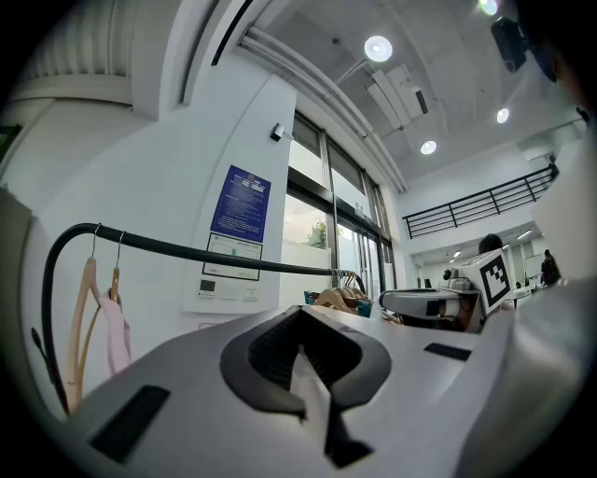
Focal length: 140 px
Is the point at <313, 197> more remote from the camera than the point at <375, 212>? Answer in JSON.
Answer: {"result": false}
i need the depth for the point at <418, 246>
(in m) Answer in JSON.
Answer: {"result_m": 3.70}
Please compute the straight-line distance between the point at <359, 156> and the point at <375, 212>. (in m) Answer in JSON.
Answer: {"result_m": 1.56}
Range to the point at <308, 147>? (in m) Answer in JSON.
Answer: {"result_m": 2.24}
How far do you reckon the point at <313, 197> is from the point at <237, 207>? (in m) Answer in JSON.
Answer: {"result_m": 1.16}
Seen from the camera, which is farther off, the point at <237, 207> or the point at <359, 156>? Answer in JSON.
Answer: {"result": "point at <359, 156>"}
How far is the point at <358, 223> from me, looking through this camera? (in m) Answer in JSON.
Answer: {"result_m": 2.33}
